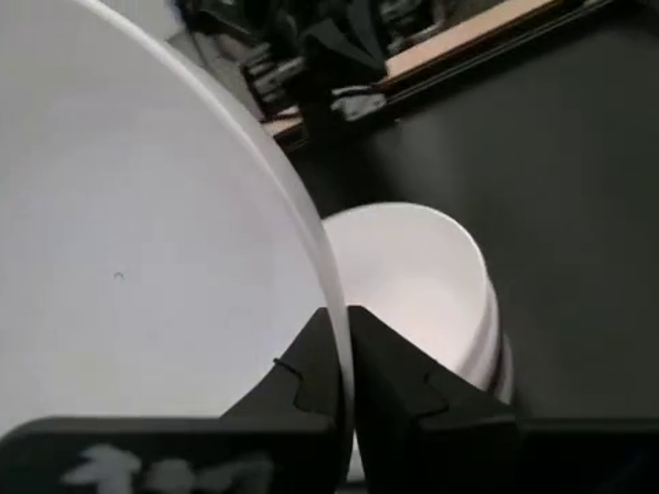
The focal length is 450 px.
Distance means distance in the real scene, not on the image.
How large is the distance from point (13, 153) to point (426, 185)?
38.7 centimetres

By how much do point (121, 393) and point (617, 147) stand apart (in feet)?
1.36

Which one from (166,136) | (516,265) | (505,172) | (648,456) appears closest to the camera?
(648,456)

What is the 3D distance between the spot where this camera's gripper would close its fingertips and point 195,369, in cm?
5.6

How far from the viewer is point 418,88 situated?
0.58m

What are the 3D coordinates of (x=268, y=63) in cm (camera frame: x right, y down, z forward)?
(-5.4, -16.1, 38.9)

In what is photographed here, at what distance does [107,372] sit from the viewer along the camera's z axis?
0.464ft

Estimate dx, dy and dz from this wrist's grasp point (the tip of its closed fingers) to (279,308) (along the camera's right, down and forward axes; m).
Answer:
(-0.017, -0.002, 0.013)

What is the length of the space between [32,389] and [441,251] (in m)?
0.18

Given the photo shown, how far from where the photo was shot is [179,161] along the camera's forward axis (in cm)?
11.4

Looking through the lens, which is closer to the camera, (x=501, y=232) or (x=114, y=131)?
(x=114, y=131)

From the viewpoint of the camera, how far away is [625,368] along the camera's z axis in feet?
0.88

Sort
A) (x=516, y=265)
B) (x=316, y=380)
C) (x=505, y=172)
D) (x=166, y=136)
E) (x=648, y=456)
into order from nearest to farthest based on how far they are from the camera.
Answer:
(x=648, y=456) → (x=316, y=380) → (x=166, y=136) → (x=516, y=265) → (x=505, y=172)

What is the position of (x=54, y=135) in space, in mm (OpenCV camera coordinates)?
(-76, -31, 117)

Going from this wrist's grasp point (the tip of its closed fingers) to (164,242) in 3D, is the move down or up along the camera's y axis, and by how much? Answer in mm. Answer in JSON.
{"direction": "up", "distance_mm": 21}

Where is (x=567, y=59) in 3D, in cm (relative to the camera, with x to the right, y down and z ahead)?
(25.8, -20.4, 50.3)

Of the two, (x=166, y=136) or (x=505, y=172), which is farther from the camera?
(x=505, y=172)

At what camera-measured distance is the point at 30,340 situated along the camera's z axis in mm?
140

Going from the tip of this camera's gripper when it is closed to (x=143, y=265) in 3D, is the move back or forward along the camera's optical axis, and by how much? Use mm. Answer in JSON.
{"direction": "forward", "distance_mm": 21}

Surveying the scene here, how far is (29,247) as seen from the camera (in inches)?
5.24

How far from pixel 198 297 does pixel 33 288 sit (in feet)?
0.19

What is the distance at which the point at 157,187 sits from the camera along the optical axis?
11.9cm

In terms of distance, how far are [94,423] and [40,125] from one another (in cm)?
11.3

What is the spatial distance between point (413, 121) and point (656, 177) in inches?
10.59

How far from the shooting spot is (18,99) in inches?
4.45

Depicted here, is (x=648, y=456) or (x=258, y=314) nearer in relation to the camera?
(x=648, y=456)

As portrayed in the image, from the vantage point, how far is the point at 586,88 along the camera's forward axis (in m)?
0.46
